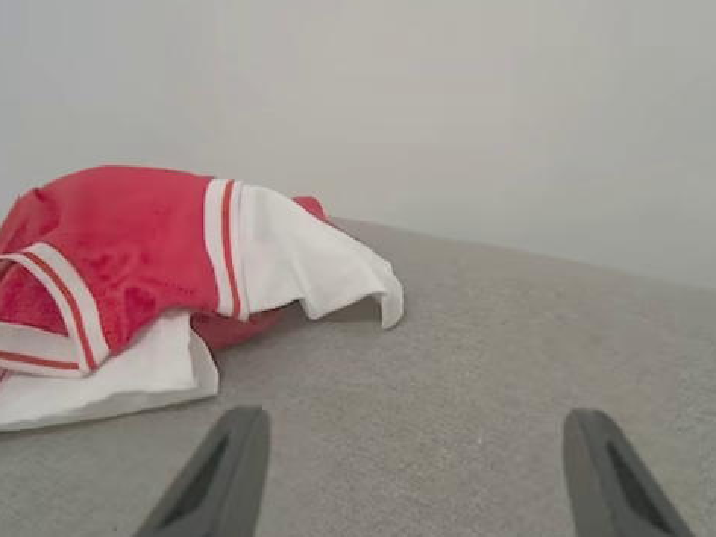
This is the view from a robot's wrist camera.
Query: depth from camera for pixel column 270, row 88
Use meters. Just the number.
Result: 0.771
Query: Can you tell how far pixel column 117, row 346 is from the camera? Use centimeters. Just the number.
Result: 35.0
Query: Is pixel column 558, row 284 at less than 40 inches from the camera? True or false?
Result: true
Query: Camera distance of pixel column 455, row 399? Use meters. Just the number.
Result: 0.306
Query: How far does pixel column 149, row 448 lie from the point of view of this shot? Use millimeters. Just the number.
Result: 318
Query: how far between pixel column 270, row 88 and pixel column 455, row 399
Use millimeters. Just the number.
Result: 537
